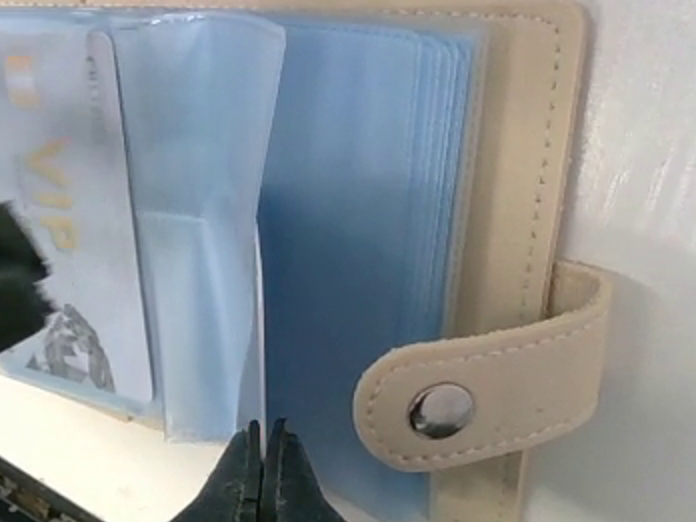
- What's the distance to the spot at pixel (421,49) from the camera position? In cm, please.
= 13.4
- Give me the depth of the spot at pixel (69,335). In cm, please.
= 19.2
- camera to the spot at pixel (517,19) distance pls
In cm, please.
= 12.9
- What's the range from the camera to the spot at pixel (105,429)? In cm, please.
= 21.4
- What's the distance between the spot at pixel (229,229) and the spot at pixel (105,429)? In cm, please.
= 8.9
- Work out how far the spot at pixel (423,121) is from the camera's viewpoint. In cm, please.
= 13.6
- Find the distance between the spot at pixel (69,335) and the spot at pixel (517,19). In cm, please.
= 12.8
